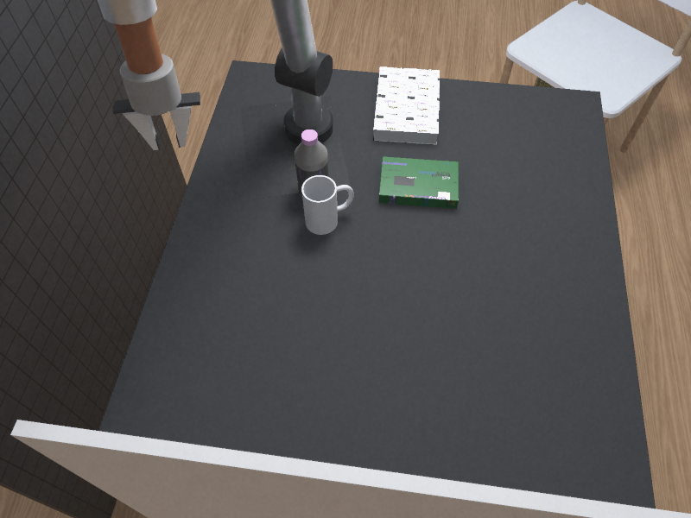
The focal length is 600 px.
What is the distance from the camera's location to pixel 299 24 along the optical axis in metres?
1.05

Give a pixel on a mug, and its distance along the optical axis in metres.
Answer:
(323, 211), 1.119 metres

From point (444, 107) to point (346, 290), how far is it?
0.53 meters

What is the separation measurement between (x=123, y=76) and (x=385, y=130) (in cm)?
65.6

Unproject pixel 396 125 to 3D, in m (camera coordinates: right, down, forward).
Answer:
(0.110, -0.290, 1.295)

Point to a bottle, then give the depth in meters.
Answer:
[310,158], 1.125 meters

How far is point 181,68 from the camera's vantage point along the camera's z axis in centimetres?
265.0

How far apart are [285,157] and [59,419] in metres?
0.77

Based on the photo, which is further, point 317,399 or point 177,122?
point 317,399

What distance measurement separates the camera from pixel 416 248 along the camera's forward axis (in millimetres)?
1163

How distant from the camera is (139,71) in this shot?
2.441ft

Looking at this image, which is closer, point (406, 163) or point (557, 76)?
point (406, 163)

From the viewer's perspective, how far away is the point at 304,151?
112.2 cm

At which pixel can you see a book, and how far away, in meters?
(407, 105), 1.328 meters

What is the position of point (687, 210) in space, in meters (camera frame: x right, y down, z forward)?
(1.266, -0.180, 2.201)

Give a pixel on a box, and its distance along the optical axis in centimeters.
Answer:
(419, 182), 121.7 centimeters

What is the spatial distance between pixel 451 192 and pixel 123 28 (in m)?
0.70

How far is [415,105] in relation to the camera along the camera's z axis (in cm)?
132.8

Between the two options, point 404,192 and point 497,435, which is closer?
point 497,435

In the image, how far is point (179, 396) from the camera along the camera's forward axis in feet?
3.30

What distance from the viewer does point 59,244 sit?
48.98 inches
